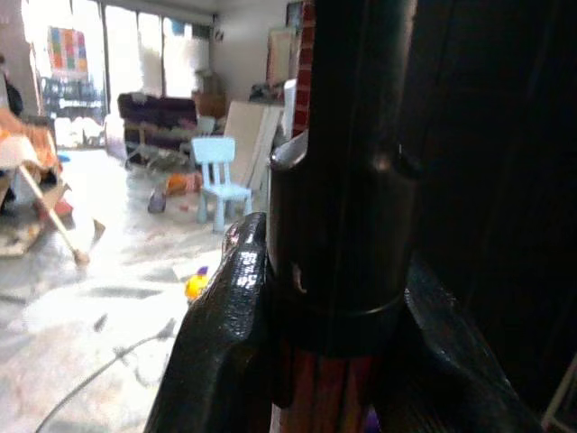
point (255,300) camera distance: 6.5 cm.
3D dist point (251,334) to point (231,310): 0.5 cm.
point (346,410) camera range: 7.0 cm.
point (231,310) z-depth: 6.1 cm.
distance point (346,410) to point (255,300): 2.8 cm.
